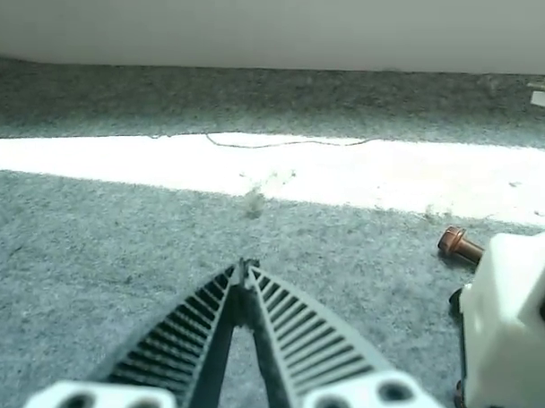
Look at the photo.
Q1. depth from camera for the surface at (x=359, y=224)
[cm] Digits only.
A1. 27.6

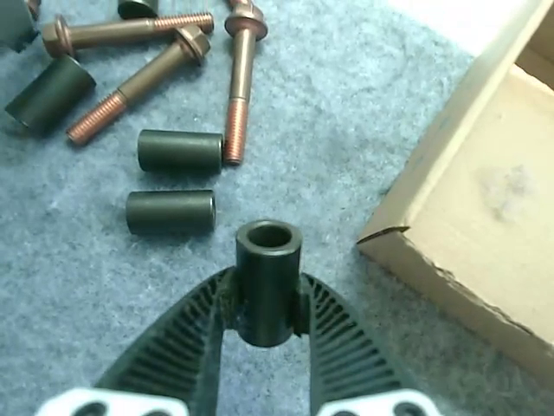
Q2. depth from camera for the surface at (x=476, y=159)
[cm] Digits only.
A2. 19.5

